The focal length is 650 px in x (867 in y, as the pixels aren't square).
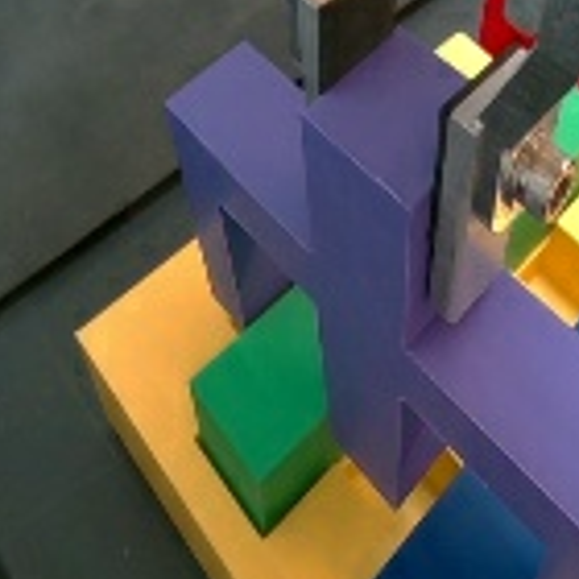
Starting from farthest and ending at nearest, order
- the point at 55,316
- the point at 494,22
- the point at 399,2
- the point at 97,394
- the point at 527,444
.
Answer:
1. the point at 399,2
2. the point at 494,22
3. the point at 55,316
4. the point at 97,394
5. the point at 527,444

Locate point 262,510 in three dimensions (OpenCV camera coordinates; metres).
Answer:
(-0.008, 0.054, 0.209)

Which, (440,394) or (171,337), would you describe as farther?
(171,337)

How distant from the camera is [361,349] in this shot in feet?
0.531

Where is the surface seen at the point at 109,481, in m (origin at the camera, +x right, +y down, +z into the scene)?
(-0.078, 0.063, 0.288)

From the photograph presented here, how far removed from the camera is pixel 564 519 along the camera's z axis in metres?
0.124

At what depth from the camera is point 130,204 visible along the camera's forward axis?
367 mm

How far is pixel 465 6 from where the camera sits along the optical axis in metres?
0.455

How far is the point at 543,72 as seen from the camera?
105 mm

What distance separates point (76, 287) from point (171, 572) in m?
0.129

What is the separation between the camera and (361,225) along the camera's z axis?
13.5 cm

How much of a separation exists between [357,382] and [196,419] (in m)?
0.073

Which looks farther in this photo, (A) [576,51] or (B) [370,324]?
(B) [370,324]

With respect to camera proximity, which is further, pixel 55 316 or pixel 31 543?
pixel 55 316

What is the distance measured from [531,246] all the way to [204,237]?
0.470 ft

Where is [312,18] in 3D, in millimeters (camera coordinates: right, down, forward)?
(5, -40, 130)

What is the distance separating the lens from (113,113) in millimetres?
352

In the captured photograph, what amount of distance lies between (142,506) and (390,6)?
0.201 m

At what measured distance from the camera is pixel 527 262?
0.957ft

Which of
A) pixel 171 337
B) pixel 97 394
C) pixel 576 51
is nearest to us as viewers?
pixel 576 51

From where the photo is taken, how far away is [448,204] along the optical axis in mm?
119

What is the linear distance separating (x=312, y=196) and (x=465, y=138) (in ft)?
0.150
